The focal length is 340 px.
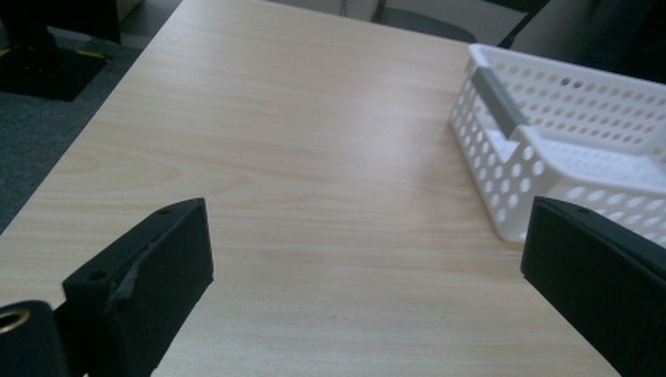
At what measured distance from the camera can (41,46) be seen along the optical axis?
4.238ft

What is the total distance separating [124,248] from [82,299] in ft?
0.038

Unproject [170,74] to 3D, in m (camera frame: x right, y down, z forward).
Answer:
(-0.143, -0.100, 0.300)

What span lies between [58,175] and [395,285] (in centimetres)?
21.1

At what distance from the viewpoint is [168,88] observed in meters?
0.285

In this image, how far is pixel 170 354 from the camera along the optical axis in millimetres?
150

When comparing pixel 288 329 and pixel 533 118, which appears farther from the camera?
pixel 533 118

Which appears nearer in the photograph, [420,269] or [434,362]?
[434,362]

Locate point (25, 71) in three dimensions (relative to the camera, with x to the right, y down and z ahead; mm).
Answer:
(-1175, -448, 1299)

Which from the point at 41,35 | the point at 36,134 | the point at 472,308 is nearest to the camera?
the point at 472,308

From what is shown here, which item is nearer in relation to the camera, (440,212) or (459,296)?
(459,296)

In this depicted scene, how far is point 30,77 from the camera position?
1280 millimetres

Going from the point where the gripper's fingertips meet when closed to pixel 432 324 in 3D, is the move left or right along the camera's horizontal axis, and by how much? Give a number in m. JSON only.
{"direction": "right", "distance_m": 0.045}

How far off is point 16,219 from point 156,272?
0.172 m

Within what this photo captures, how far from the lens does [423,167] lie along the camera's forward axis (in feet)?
0.928

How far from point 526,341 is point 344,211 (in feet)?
0.429

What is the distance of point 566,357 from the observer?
0.190 m

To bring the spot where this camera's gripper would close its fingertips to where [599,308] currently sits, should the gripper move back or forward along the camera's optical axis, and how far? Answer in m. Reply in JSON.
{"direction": "back", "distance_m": 0.043}

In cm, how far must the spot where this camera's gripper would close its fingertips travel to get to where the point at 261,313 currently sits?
9.5

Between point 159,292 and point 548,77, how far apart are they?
0.369m

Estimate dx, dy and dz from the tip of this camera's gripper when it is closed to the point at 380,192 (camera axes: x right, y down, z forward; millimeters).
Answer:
(26, -3, 139)

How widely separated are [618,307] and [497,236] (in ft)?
0.625

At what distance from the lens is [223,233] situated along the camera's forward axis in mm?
200

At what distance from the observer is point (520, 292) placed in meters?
0.214

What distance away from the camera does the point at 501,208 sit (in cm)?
23.7

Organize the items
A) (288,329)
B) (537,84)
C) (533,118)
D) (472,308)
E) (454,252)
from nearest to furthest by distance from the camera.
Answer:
(288,329), (472,308), (454,252), (537,84), (533,118)

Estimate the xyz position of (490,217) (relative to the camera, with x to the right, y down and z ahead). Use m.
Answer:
(0.118, 0.022, 0.250)
